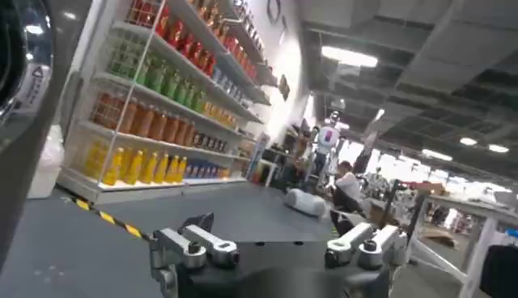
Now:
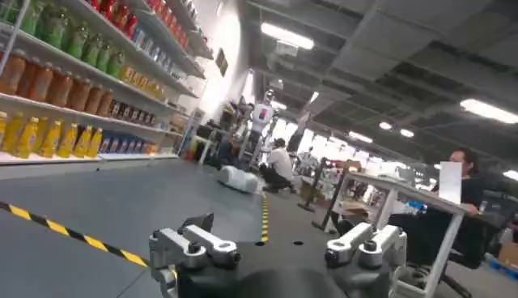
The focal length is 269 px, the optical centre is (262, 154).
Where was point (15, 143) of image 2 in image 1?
[126, 173]
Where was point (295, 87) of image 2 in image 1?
[359, 106]
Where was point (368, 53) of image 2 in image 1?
[441, 64]
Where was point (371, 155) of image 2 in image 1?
[451, 175]
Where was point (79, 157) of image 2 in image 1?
[169, 183]
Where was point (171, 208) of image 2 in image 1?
[248, 231]
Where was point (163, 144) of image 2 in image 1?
[233, 169]
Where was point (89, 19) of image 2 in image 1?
[180, 66]
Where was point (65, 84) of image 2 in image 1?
[161, 121]
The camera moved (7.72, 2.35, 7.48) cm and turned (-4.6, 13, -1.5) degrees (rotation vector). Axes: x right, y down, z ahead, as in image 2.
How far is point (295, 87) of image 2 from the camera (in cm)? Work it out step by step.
In image 1: (359, 106)
Lens distortion: small
Without the rotation = (359, 106) rotated by (4.6, -13, 1.5) degrees = (297, 88)
Disparity in x = 297 − 295 = 2 px, too small to triangulate
Depth ≈ 802.5 cm
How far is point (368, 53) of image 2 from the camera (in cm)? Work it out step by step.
In image 1: (441, 64)
Lens distortion: small
Without the rotation = (441, 64) rotated by (4.6, -13, 1.5) degrees = (369, 55)
Disparity in y = 55 − 53 = 2 px, too small to triangulate
Depth ≈ 536.9 cm
